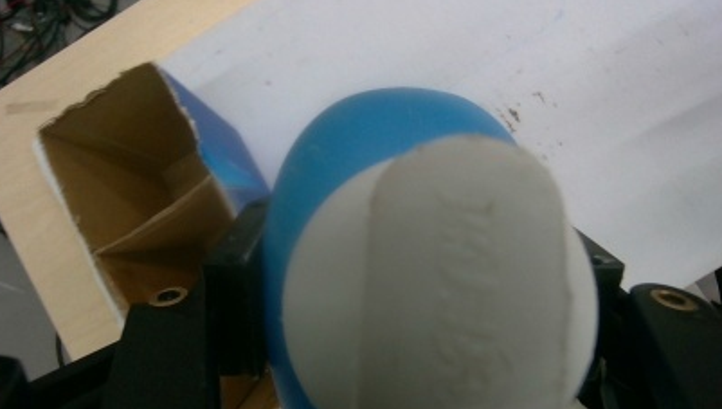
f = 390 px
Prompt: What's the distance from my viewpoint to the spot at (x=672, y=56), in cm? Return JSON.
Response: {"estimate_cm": 41}

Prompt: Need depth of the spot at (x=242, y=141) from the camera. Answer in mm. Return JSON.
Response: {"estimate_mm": 421}

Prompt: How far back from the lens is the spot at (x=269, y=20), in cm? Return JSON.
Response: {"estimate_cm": 43}

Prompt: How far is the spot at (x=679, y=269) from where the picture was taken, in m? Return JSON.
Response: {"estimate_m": 0.39}

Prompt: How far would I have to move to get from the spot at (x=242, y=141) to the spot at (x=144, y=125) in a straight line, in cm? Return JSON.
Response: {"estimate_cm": 11}

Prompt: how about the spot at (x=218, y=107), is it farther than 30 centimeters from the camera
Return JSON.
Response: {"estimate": true}

